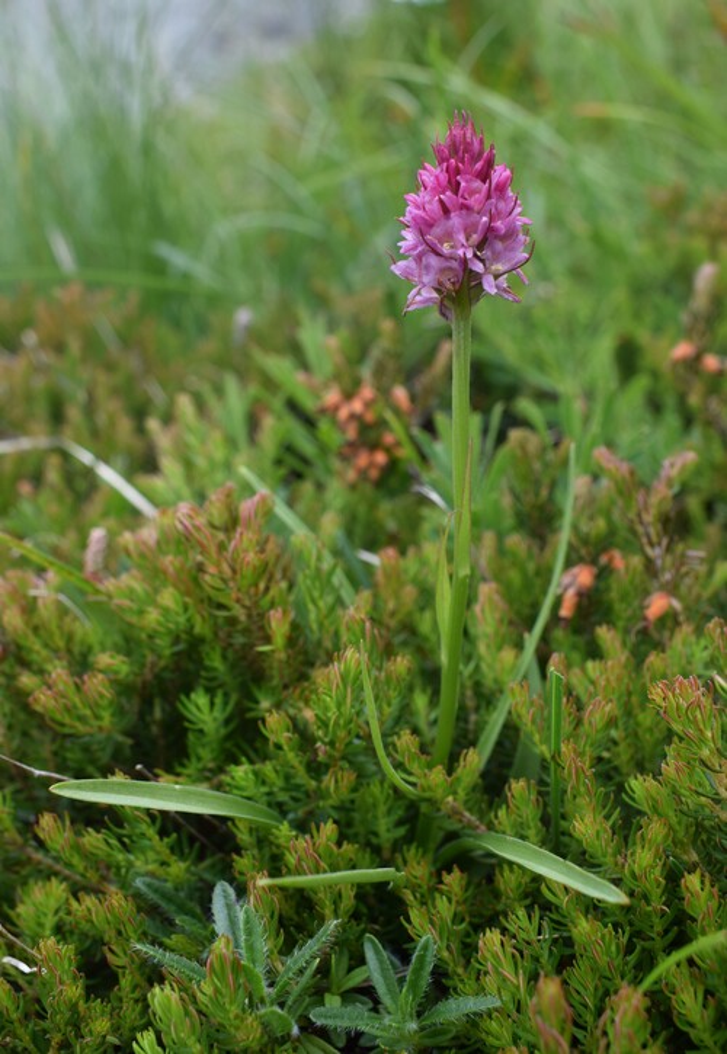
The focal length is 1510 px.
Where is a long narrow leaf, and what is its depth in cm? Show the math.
Position in the image: (538, 625)
Opposite edges: (483, 768), (573, 445)
Span in pixels = sqrt((573 - 483)**2 + (768 - 445)**2) = 335 px
Real span ~ 7.0 cm
Depth = focal length * real span / span in pixels = 1510 * 7.0 / 335 = 31.6 cm
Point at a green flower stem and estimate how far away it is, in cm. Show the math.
Position in the image: (458, 527)
Opposite edges: (445, 762), (467, 287)
Span in pixels = sqrt((467 - 445)**2 + (762 - 287)**2) = 476 px
Real span ~ 8.7 cm
Depth = focal length * real span / span in pixels = 1510 * 8.7 / 476 = 27.6 cm
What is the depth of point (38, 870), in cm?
32.2
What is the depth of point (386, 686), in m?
0.314
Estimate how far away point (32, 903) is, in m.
0.303
